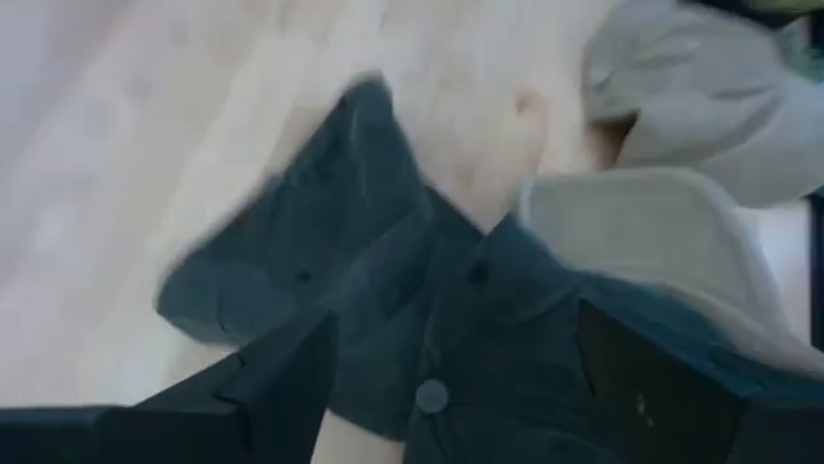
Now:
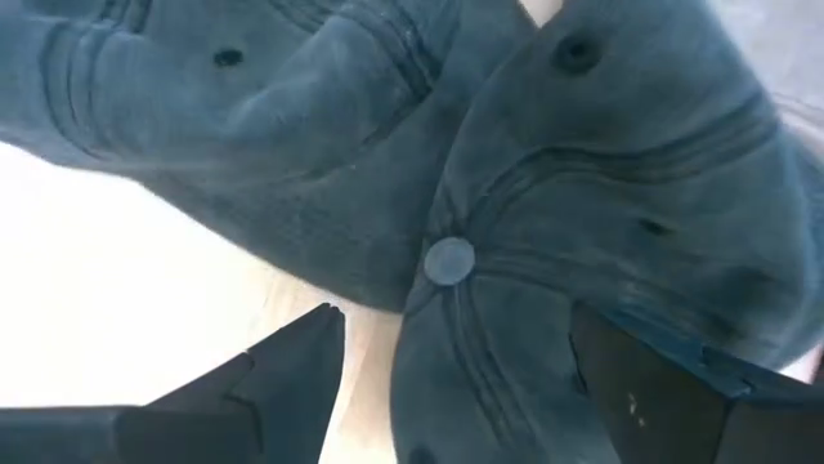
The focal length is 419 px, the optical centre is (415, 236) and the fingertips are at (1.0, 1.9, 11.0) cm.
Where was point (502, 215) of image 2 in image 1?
[460, 364]
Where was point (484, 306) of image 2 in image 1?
[456, 428]
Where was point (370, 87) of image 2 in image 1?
[379, 294]
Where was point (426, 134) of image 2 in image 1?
[414, 315]
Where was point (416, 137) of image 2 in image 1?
[408, 318]
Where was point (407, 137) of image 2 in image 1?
[402, 319]
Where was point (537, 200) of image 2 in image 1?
[479, 354]
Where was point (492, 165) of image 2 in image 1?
[449, 333]
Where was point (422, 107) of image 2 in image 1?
[409, 303]
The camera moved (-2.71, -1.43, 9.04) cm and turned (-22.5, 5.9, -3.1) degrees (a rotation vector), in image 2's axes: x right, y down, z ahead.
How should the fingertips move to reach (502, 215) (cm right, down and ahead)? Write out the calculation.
Match in image 1: (460, 364)
Lens distortion: small
Without the rotation = (460, 364) rotated by (22.5, -5.9, 3.1) degrees = (413, 196)
Disparity in x = 413 − 502 = -89 px
Pixels from centre = 413 − 415 = -2 px
Depth = (focal length × move right − pixels from centre × move ahead) / disparity = (419 × (-2.71) − (-2) × 9.04) / (-89) = (-1135.49 − (-18.08)) / (-89) = -1117.41 / (-89) = 12.6 cm
Right of the camera = (x − centre x) × depth / focal length = (502 − 415) × 12.6 / 419 = 2.6 cm
Down from the camera = (y − centre y) × depth / focal length = (215 − 236) × 12.6 / 419 = -0.6 cm
Offset = (right, down, depth) − fingertips = (2.6, -0.6, 12.6) − (1.0, 1.9, 11.0) = (1.6, -2.5, 1.6) cm
Between the fingers? no
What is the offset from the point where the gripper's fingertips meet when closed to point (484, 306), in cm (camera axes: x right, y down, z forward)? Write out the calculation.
Match in image 1: (456, 428)
Lens distortion: small
Without the rotation = (456, 428) rotated by (22.5, -5.9, 3.1) degrees = (405, 252)
Disparity in x = 405 − 484 = -79 px
Pixels from centre = 405 − 415 = -10 px
Depth = (focal length × move right − pixels from centre × move ahead) / disparity = (419 × (-2.71) − (-10) × 9.04) / (-79) = (-1135.49 − (-90.4)) / (-79) = -1045.09 / (-79) = 13.2 cm
Right of the camera = (x − centre x) × depth / focal length = (484 − 415) × 13.2 / 419 = 2.2 cm
Down from the camera = (y − centre y) × depth / focal length = (306 − 236) × 13.2 / 419 = 2.2 cm
Offset = (right, down, depth) − fingertips = (2.2, 2.2, 13.2) − (1.0, 1.9, 11.0) = (1.2, 0.3, 2.2) cm
Between the fingers? no
